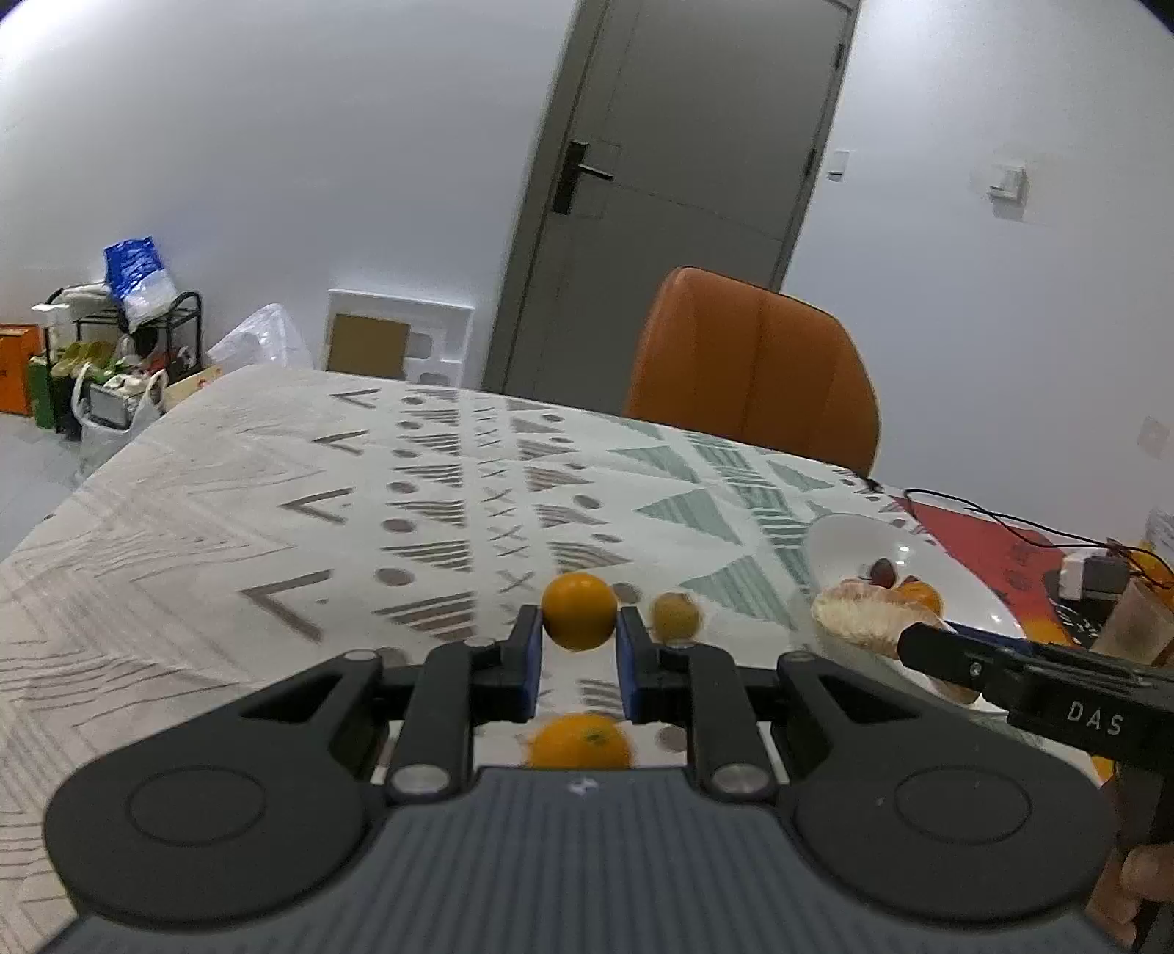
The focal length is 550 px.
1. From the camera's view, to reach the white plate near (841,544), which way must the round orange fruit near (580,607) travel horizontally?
Right
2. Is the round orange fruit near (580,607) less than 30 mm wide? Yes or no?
Yes
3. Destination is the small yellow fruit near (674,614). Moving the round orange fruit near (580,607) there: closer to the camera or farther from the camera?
Farther
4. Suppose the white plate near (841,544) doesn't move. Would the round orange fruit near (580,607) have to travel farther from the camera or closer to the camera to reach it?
Farther
